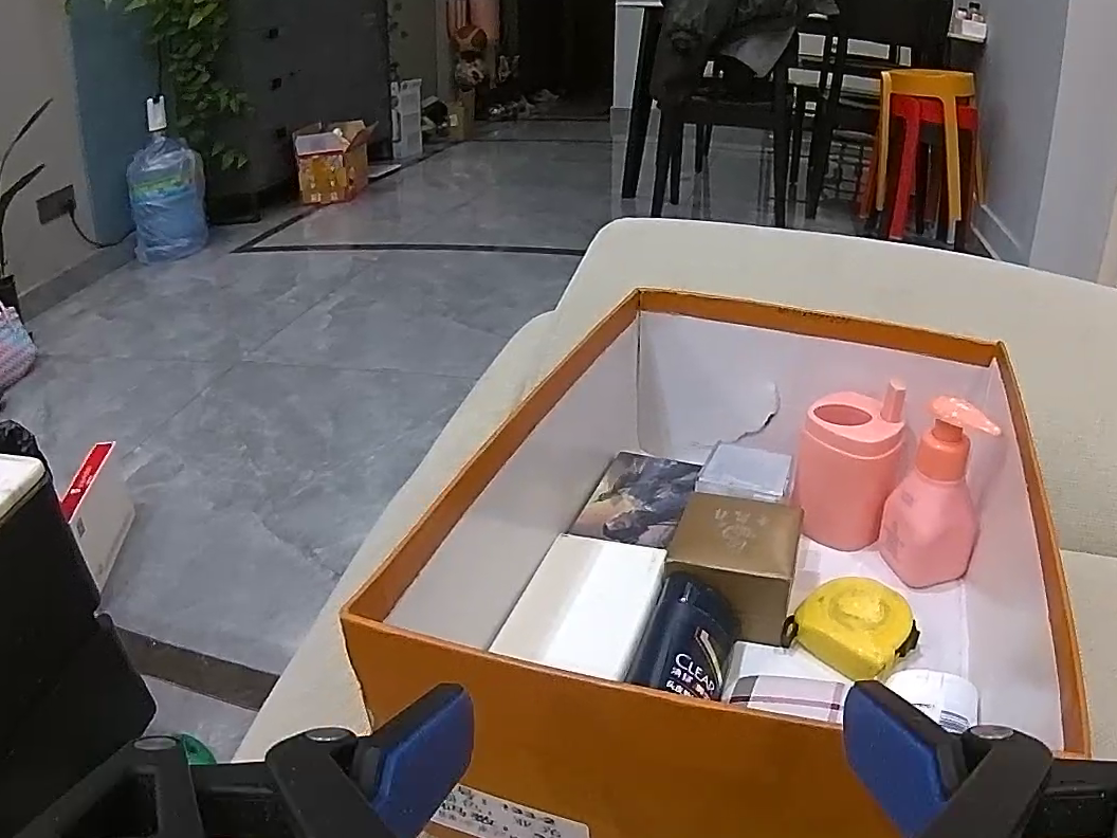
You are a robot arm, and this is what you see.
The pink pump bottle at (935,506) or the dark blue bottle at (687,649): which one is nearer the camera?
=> dark blue bottle
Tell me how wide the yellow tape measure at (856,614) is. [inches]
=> 2.1
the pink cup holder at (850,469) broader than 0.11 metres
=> No
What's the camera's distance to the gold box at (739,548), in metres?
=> 0.347
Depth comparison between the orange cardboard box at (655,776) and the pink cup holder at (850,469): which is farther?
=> pink cup holder
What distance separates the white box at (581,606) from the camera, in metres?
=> 0.338
